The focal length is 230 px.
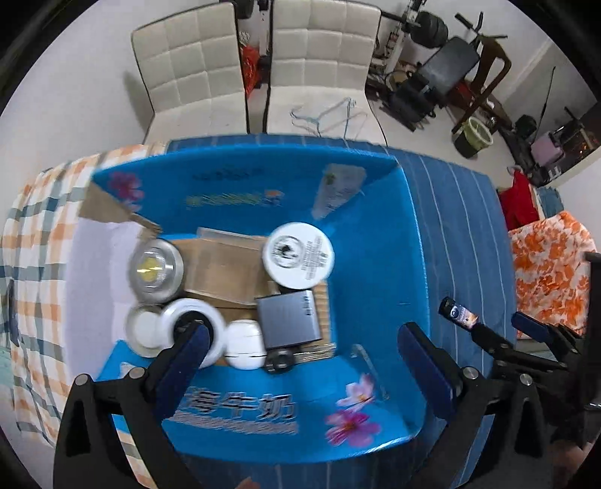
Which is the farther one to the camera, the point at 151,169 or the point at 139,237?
the point at 139,237

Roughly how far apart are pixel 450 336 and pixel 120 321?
0.437m

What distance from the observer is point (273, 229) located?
264 millimetres

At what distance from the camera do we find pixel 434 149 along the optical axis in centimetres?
127.9

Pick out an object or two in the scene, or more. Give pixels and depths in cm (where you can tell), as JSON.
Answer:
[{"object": "small white rounded case", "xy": [246, 344], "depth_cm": 22.1}, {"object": "shiny metal puck-shaped light", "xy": [156, 267], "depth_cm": 19.5}, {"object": "round white lidded tin", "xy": [298, 256], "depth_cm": 22.5}, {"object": "open blue printed cardboard box", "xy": [379, 240], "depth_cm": 20.3}, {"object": "dark core", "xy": [182, 322]}, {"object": "flat grey rectangular case", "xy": [287, 320], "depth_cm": 21.9}]

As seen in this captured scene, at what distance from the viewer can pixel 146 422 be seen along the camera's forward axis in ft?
0.143

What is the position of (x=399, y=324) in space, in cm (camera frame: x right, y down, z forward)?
(8.1, 5.6, 17.6)

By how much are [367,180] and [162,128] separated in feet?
2.818

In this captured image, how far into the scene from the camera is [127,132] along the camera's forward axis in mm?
695

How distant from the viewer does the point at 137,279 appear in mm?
190

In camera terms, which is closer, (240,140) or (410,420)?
(410,420)

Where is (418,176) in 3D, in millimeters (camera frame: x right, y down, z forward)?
(185, -127, 320)

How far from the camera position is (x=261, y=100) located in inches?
45.68

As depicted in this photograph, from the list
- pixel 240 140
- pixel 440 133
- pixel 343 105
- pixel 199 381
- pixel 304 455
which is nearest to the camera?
pixel 304 455

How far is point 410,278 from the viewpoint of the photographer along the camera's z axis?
0.172 metres

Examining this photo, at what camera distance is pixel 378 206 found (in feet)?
0.675

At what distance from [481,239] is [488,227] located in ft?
0.131

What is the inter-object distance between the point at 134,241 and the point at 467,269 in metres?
0.468
